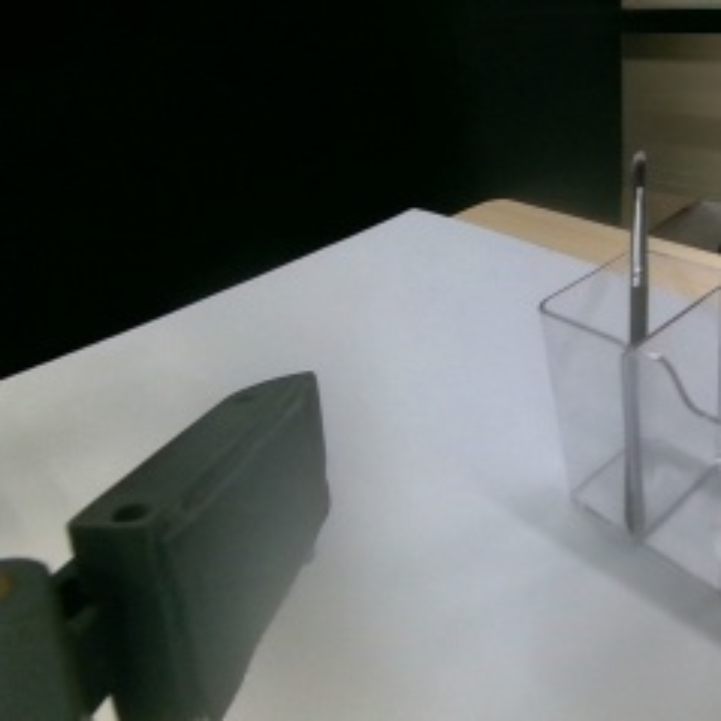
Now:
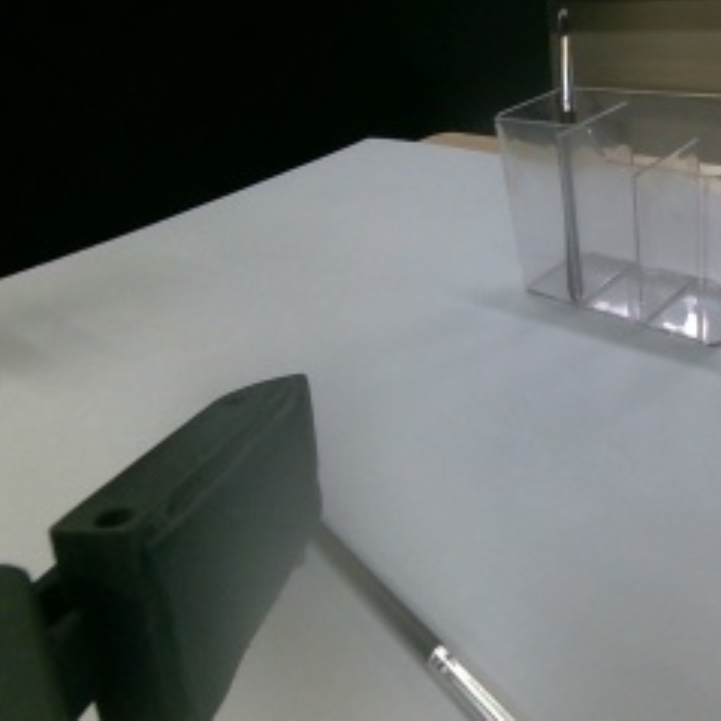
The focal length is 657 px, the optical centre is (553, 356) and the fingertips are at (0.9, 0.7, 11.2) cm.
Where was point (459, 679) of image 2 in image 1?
out of view
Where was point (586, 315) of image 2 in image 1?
[647, 558]
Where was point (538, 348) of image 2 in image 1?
[582, 615]
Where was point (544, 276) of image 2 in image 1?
[594, 473]
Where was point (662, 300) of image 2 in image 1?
out of view
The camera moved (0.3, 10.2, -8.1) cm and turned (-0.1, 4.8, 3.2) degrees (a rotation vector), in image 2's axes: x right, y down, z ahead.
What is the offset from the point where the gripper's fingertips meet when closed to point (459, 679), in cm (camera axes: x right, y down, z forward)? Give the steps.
Match in image 1: out of view, so can't triangulate
Estimated depth ≈ 19.1 cm
Right of the camera = (x - centre x) * depth / focal length = (459 - 553) * 19.1 / 657 = -2.7 cm
Down from the camera = (y - centre y) * depth / focal length = (679 - 356) * 19.1 / 657 = 9.4 cm
From the fingertips = (right, down, depth) - fingertips = (-2.7, 9.4, 19.1) - (0.9, 0.7, 11.2) = (-3.6, 8.7, 7.9) cm
Is that point where the fingertips would close? no
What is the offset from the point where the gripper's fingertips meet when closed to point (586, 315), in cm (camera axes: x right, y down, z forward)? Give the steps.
Match in image 1: (647, 558)
Lens distortion: small
Corrected for the turn = (647, 558) rotated by (0.1, -4.8, -3.2) degrees = (602, 551)
Shift in y = 551 - 315 = 236 px
Pixels from centre = 551 - 356 = 195 px
Depth = (focal length * move down - pixels from centre * move ahead) / shift = (657 * 10.2 - 195 * (-8.1)) / 236 = (6701.4 - (-1579.5)) / 236 = 8280.9 / 236 = 35.1 cm
Right of the camera = (x - centre x) * depth / focal length = (586 - 553) * 35.1 / 657 = 1.8 cm
Down from the camera = (y - centre y) * depth / focal length = (315 - 356) * 35.1 / 657 = -2.2 cm
From the fingertips = (right, down, depth) - fingertips = (1.8, -2.2, 35.1) - (0.9, 0.7, 11.2) = (0.9, -2.9, 23.9) cm
Is that point where the fingertips would close? no
